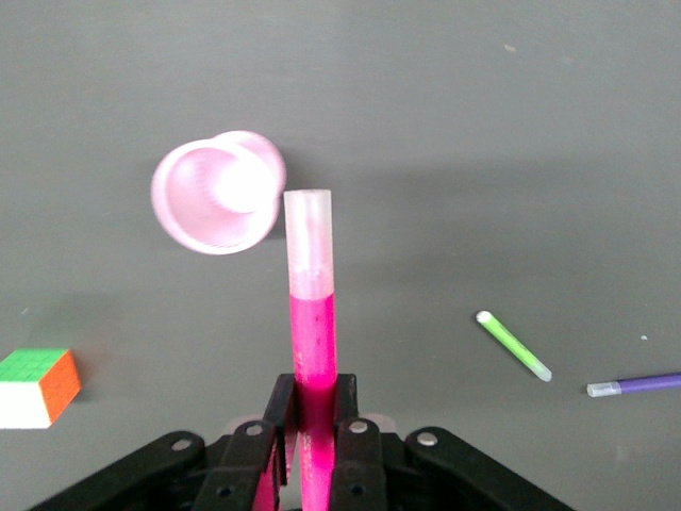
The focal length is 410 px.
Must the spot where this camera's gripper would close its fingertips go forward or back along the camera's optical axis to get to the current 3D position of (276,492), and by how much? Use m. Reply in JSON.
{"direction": "back", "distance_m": 0.044}

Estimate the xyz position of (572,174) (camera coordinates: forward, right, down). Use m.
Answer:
(0.414, 0.232, -0.087)

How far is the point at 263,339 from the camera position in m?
0.479

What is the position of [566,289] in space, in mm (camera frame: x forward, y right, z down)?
(467, 254, 33)

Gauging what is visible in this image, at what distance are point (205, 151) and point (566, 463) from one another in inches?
24.35

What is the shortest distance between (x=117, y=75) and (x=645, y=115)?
1.621 ft

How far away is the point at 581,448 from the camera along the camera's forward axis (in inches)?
22.27

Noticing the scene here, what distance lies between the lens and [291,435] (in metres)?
0.143

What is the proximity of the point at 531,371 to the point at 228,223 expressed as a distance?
403 mm

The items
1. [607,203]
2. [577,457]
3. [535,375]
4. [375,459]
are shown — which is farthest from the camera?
[577,457]

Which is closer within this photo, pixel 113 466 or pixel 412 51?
pixel 113 466

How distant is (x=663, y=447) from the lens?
56.9 centimetres

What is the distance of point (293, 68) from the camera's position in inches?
14.45

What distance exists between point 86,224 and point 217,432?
303 millimetres

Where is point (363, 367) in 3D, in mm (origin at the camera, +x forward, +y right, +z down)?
(500, 24, 131)

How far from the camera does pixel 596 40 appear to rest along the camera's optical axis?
367mm

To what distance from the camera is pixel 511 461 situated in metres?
0.572

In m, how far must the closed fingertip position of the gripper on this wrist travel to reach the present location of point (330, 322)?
0.044

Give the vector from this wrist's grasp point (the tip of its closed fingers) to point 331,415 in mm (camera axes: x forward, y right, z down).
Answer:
(-15, 6, -6)

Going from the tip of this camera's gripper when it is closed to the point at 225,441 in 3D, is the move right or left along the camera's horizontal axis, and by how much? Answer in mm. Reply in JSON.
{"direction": "left", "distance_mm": 25}

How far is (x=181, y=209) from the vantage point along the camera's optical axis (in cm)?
34.2

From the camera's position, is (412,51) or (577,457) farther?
(577,457)

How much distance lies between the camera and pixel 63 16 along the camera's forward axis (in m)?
0.345

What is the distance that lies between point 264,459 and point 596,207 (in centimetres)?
44.5

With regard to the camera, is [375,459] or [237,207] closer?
[375,459]

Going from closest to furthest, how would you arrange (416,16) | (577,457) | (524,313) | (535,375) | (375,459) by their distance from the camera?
(375,459) < (416,16) < (524,313) < (535,375) < (577,457)

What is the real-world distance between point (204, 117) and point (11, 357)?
352mm
